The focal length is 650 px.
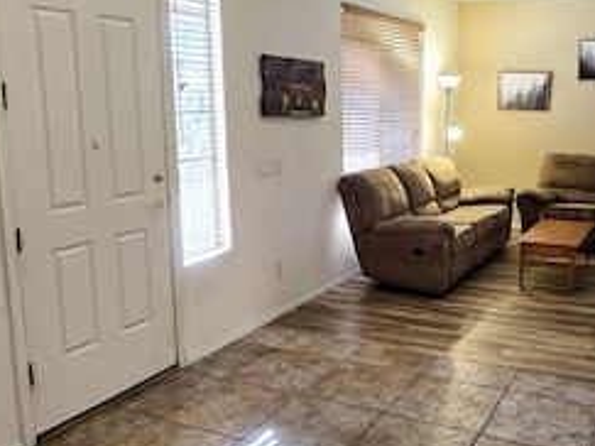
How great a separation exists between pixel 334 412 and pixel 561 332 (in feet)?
5.63

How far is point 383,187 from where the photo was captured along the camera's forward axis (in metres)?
5.05

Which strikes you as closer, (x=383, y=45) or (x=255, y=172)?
(x=255, y=172)

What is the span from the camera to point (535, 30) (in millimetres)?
6547

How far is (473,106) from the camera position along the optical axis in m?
7.07

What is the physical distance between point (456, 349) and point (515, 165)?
377 cm

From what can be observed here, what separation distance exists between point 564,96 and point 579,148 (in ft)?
1.88

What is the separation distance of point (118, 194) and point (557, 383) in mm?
2392

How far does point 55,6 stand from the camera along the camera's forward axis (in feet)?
9.41

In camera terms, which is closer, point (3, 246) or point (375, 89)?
point (3, 246)

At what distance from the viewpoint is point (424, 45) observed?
6229 millimetres

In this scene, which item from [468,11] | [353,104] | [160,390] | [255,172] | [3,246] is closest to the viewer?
[3,246]

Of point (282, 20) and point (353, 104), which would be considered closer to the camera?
point (282, 20)

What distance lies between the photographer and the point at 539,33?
257 inches

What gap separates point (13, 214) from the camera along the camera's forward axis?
9.30ft

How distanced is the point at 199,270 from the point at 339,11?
2243 millimetres

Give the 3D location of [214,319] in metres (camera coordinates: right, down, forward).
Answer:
(-0.46, 0.56, 3.94)

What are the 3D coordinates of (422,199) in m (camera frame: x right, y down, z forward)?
(1.12, -0.20, 5.57)

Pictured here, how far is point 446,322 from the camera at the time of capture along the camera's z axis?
4.23 meters

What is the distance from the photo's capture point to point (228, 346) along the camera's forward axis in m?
4.00

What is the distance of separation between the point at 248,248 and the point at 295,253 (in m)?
0.53

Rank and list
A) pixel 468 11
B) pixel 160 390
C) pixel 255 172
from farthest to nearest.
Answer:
1. pixel 468 11
2. pixel 255 172
3. pixel 160 390

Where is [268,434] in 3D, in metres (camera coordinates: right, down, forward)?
(-0.11, 0.93, 2.95)
